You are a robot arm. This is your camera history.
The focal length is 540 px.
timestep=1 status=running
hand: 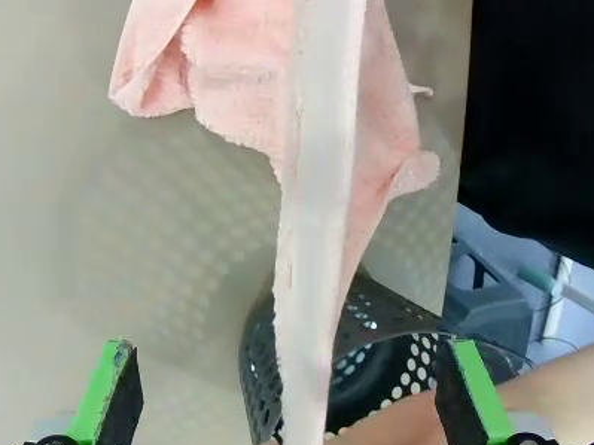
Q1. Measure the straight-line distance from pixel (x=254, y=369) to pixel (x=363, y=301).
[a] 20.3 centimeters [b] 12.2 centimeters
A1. [b] 12.2 centimeters

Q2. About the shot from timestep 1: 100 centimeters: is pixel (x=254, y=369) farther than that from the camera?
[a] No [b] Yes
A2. [a] No

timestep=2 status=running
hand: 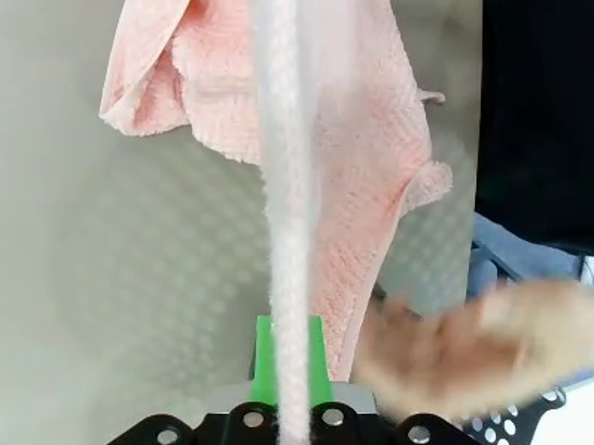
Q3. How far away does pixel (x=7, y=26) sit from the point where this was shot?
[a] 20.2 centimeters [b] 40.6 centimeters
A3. [b] 40.6 centimeters

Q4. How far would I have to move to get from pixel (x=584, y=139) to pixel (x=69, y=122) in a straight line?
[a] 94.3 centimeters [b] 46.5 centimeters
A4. [b] 46.5 centimeters

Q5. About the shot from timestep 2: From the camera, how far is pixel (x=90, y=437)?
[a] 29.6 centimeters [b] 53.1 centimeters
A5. [b] 53.1 centimeters

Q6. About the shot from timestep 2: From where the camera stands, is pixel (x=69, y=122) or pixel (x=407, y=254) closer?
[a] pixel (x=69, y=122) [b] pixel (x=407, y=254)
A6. [a] pixel (x=69, y=122)

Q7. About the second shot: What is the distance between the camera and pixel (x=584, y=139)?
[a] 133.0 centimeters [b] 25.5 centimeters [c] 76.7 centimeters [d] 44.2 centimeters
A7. [d] 44.2 centimeters

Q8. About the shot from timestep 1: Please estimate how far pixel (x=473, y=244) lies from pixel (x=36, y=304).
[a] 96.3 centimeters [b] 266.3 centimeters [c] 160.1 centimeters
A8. [c] 160.1 centimeters

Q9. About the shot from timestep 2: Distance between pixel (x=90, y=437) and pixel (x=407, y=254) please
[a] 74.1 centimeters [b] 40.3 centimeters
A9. [b] 40.3 centimeters

